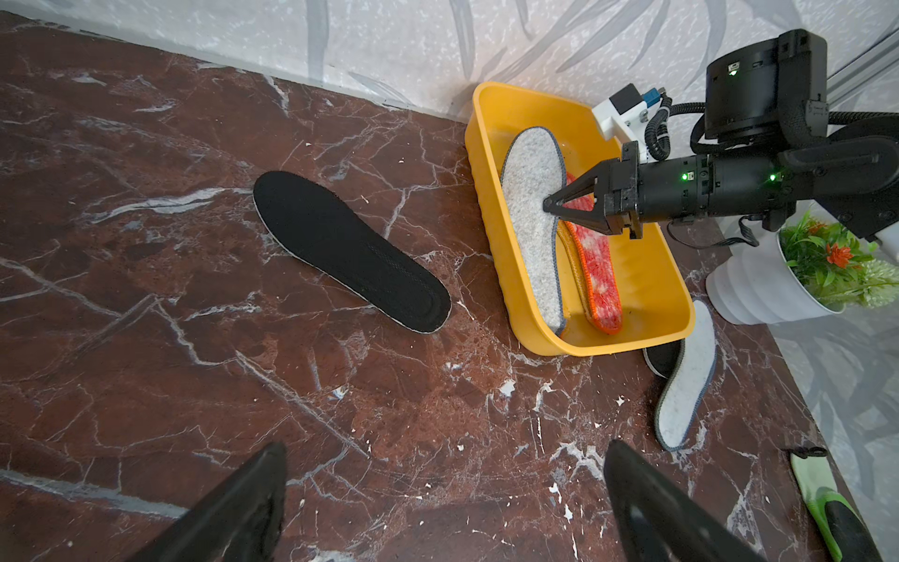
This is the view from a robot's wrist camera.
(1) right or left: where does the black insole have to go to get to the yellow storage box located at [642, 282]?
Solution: right
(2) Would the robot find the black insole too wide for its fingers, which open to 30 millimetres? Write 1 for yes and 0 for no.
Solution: 1
